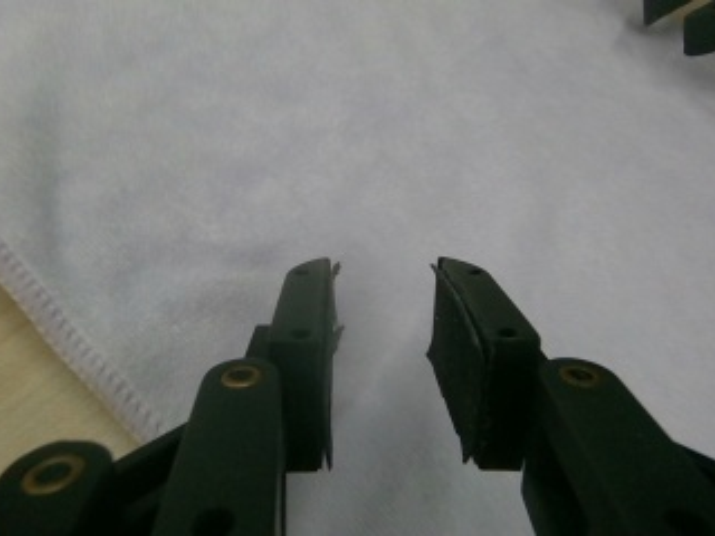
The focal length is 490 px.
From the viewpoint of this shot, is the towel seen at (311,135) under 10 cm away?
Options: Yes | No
No
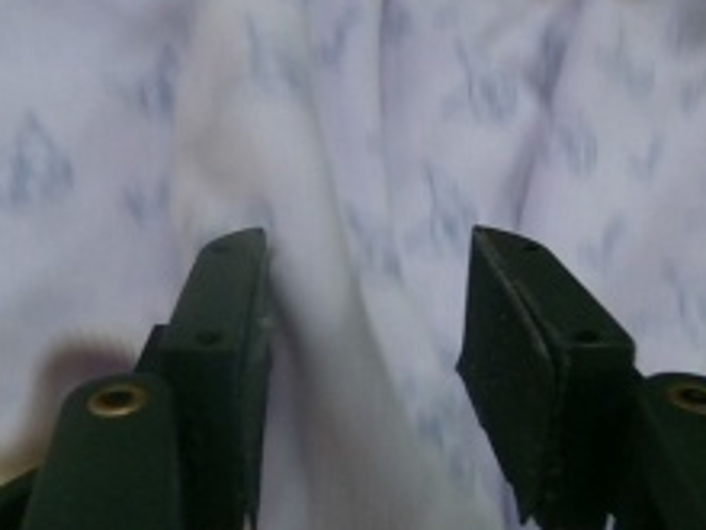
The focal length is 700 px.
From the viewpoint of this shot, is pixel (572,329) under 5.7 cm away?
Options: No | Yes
No
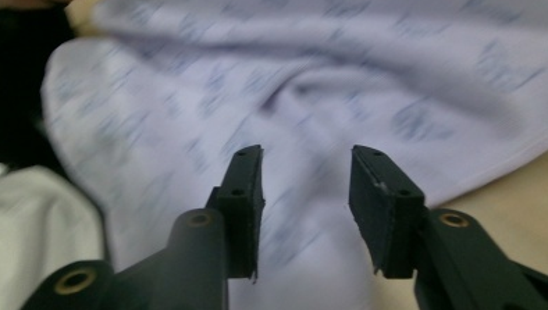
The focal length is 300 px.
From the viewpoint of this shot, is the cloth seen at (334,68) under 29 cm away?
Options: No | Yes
Yes
